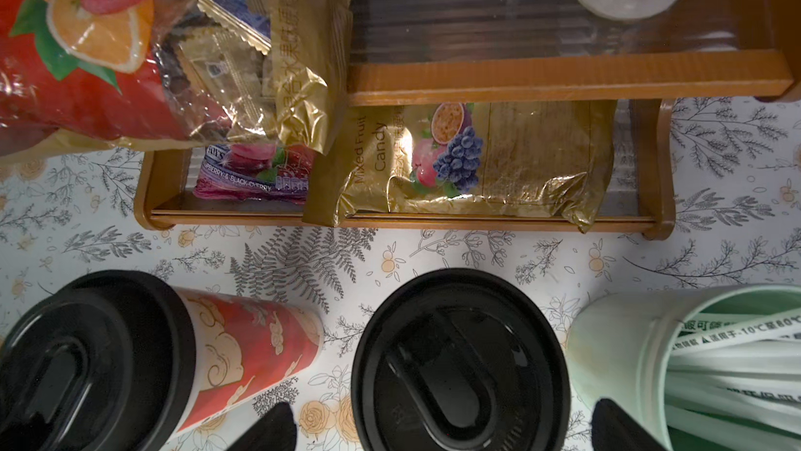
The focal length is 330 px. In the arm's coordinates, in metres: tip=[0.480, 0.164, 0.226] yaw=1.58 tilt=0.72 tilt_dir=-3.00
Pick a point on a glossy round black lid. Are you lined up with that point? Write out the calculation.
Glossy round black lid: pixel (459, 379)
Where the gripper would land, going straight down: (450, 398)
Offset right in the image: about 0.004 m
Offset up in the image: about 0.006 m
Image right, in the arm's axes = (cos(yaw), sin(yaw)) = (cos(1.58), sin(1.58)) = (-0.009, 1.000)
Image up, in the arm's axes = (-sin(yaw), cos(yaw)) = (-1.000, -0.009)
Move = offset right * image right + offset up * image up = 0.004 * (-0.009, 1.000) + 0.006 * (-1.000, -0.009) = (-0.006, 0.004) m
Target = tip + move = (0.480, 0.164) + (-0.006, 0.004) = (0.474, 0.168) m
Length of the move = sqrt((-0.006)^2 + 0.004^2) = 0.007 m
Lined up (within 0.02 m)? 0.007 < 0.02, so yes
